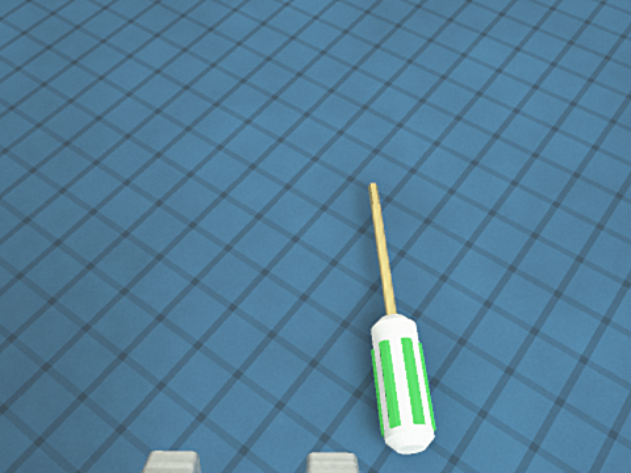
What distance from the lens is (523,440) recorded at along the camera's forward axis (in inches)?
8.10

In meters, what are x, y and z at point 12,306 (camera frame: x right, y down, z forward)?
(-0.106, 0.025, 0.238)

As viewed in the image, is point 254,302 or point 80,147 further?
point 80,147

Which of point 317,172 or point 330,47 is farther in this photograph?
point 330,47

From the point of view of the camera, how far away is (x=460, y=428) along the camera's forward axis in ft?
0.68

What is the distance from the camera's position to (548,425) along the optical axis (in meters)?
0.21

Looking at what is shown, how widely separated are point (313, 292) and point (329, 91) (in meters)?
0.10

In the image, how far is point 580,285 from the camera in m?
0.24

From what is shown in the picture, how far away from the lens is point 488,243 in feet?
0.81

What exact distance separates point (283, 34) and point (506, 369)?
18.5cm

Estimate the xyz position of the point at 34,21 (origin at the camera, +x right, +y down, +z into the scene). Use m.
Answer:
(-0.135, -0.103, 0.327)

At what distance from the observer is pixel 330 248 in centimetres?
24.8

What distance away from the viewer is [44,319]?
9.26 inches

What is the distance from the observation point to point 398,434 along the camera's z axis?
0.637 feet

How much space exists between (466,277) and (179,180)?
117 millimetres

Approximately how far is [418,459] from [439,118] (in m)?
0.14

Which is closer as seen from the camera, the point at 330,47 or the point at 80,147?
the point at 80,147

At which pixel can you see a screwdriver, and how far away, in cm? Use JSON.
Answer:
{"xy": [398, 363], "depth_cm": 20.5}
